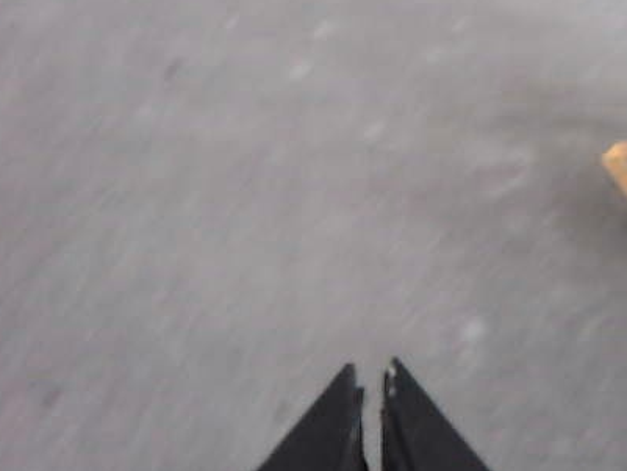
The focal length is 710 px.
Q1. Report the point-to-point distance between the point at 0,108 and the point at 541,257.
A. 159 mm
B. 280 mm
A1. B

Q2. Camera-wise, the point at 42,395 or the point at 541,257, which is closer?
A. the point at 42,395
B. the point at 541,257
A2. A

Q3. Which sits closer to the camera, the point at 128,438 or the point at 7,107, in this frame?
A. the point at 128,438
B. the point at 7,107
A3. A

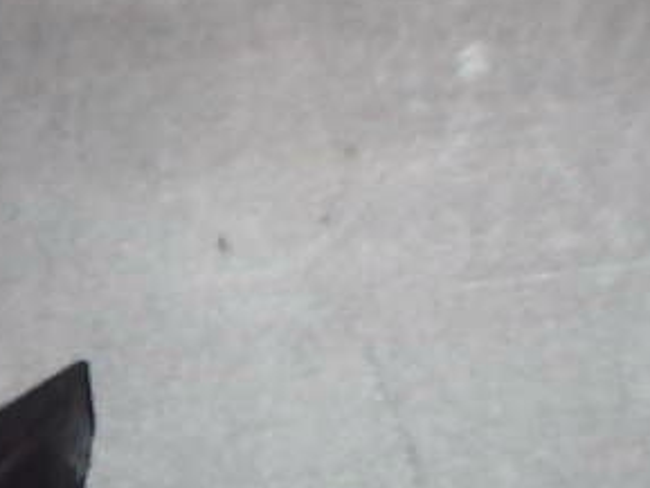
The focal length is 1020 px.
Q4. Report the point-to-point distance between the point at 151,68 and the point at 284,345.
A. 83 mm
B. 164 mm
A4. A

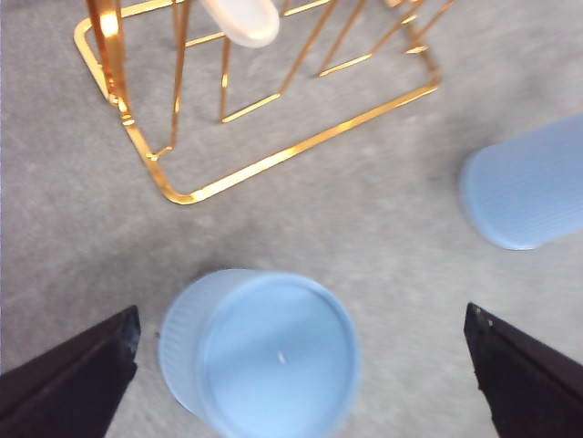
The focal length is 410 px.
Q5. Report the point-to-point distance between the point at 491,121 and the point at 35,99.
A. 322 mm
B. 152 mm
C. 469 mm
D. 221 mm
A5. A

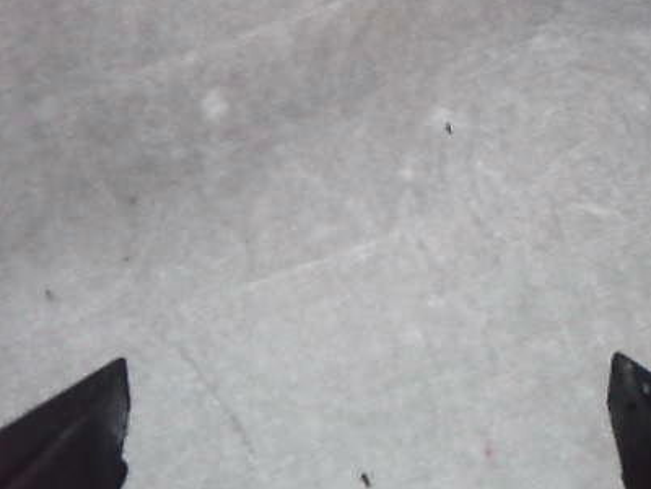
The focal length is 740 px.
Q6. Report the point-to-point distance between the point at 464,300 and the point at 100,194.
A. 130 mm
B. 88 mm
C. 191 mm
A6. A

